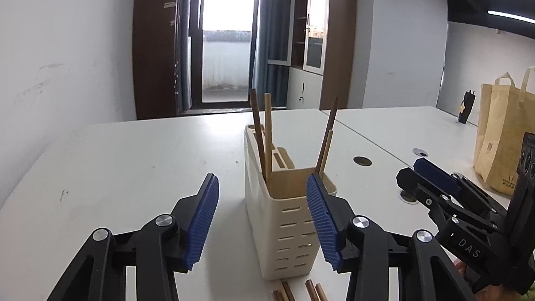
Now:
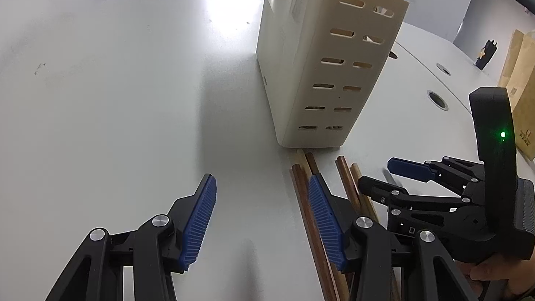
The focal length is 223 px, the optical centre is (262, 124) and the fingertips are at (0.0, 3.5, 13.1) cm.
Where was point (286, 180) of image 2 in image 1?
[269, 300]
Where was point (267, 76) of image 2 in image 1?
[252, 225]
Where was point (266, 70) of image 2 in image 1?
[251, 220]
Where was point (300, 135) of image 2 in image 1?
[276, 272]
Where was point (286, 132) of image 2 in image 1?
[266, 271]
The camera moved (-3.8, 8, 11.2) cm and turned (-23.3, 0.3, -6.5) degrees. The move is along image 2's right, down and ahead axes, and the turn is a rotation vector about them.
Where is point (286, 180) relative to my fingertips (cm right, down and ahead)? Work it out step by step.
Same point in image 1: (269, 300)
Lens distortion: too large to triangulate
Estimated depth ≈ 20.7 cm
Right of the camera ≈ 2.3 cm
Down from the camera ≈ 5.4 cm
From the fingertips = (right, down, depth) − fingertips = (2.3, 5.4, 20.7) − (0.0, 3.5, 13.1) = (2.3, 1.9, 7.6) cm
Would the fingertips close on that exact spot? no
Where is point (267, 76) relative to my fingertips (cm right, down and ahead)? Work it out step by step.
Same point in image 1: (252, 225)
Lens distortion: too large to triangulate
Estimated depth ≈ 28.8 cm
Right of the camera = (x − centre x) × depth ÷ focal length = (267 − 262) × 28.8 ÷ 223 = 0.6 cm
Down from the camera = (y − centre y) × depth ÷ focal length = (76 − 124) × 28.8 ÷ 223 = -6.2 cm
From the fingertips = (right, down, depth) − fingertips = (0.6, -6.2, 28.8) − (0.0, 3.5, 13.1) = (0.6, -9.7, 15.7) cm
Would the fingertips close on that exact spot? no
